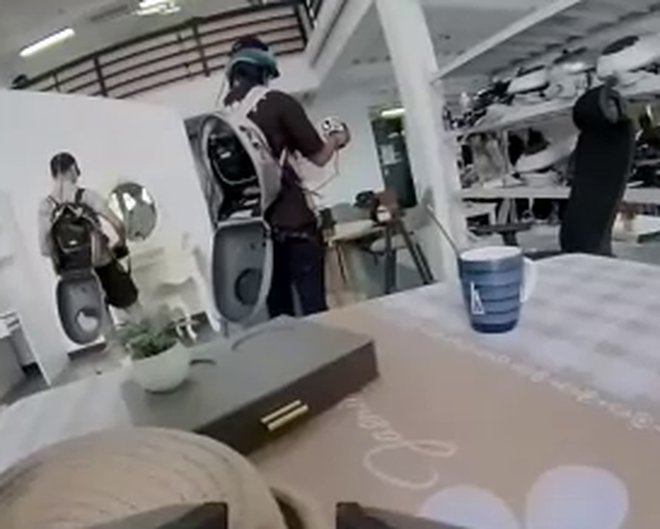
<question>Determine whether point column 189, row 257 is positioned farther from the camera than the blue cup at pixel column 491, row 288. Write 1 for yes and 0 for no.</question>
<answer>1</answer>
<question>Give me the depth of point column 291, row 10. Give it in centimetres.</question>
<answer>459.0 centimetres</answer>
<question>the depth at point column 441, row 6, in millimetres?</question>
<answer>3102 millimetres</answer>
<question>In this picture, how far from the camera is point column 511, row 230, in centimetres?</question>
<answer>157.2 centimetres</answer>
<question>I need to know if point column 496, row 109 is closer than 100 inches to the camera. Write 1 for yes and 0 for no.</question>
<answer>1</answer>
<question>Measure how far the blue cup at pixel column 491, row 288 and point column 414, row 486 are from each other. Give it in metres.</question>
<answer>0.253 metres</answer>
